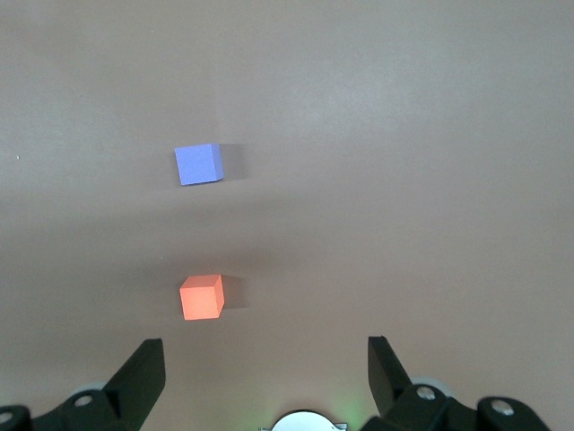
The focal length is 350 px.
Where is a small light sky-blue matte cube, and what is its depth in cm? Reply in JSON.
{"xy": [200, 165], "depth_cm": 56.3}
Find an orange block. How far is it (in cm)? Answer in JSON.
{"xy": [202, 291], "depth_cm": 61.3}
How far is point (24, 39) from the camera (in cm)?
58.5
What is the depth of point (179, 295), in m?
0.677
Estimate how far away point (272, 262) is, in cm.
65.9
